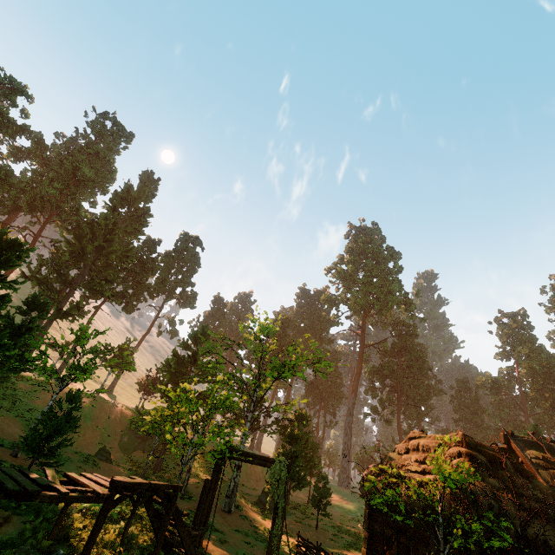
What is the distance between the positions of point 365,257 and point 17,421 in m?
61.4

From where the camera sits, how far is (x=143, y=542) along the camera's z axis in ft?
29.7

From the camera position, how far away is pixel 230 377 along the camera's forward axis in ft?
69.3

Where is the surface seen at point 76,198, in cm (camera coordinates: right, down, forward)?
(-2659, -1051, 3675)

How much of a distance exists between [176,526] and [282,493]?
6.15 metres

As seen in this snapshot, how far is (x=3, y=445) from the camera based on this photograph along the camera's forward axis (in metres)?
16.0

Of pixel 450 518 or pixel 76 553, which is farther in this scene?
pixel 450 518

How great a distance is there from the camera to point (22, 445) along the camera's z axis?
10.0 m

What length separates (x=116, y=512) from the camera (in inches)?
425

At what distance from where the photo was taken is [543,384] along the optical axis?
46.1 metres

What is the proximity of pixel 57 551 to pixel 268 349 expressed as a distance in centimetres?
1854

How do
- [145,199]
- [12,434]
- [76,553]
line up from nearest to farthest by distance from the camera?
[76,553] → [12,434] → [145,199]

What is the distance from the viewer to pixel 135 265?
4403cm

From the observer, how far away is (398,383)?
48.2 metres

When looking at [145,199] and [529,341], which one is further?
[529,341]

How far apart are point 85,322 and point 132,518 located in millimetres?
81187

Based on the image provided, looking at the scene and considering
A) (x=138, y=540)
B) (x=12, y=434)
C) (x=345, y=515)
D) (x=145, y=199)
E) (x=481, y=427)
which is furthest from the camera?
(x=481, y=427)

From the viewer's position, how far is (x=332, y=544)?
1828 cm

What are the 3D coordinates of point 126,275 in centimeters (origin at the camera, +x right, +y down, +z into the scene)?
(-2401, -34, 4403)

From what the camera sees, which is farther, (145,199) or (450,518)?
(145,199)

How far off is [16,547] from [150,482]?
118 inches

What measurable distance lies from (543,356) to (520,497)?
50.9 meters

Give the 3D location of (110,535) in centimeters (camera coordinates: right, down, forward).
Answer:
(-487, 753, 810)
